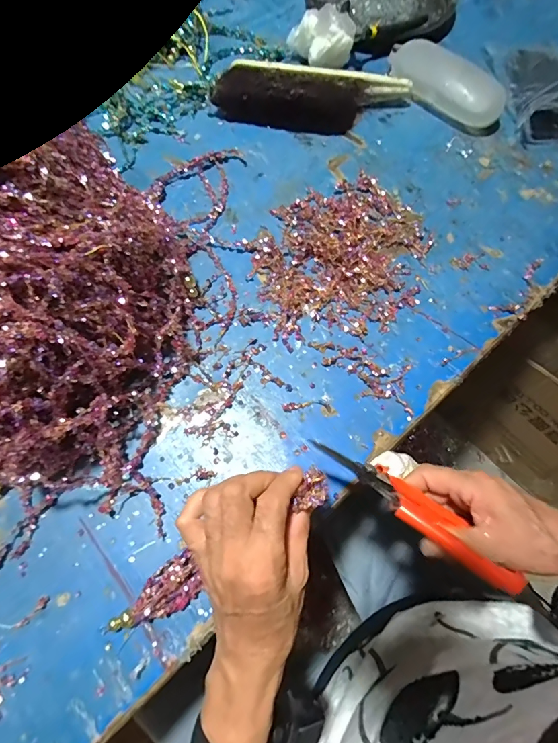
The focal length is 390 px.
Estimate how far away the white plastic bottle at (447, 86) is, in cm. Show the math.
Edges: (390, 53), (500, 117)
True size across the line of sight: about 16.5 cm
Apparent size = sqrt((500 - 390)^2 + (117 - 53)^2) = 127 px
Distance from the camera = focal length * true size / apparent size = 390 * 16.5 / 127 = 50.7 cm
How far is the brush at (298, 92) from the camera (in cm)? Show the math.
Edges: (215, 82), (406, 102)
True size across the line of sight: about 24.2 cm
Apparent size = sqrt((406 - 215)^2 + (102 - 82)^2) = 192 px
Distance from the camera = focal length * true size / apparent size = 390 * 24.2 / 192 = 49.2 cm
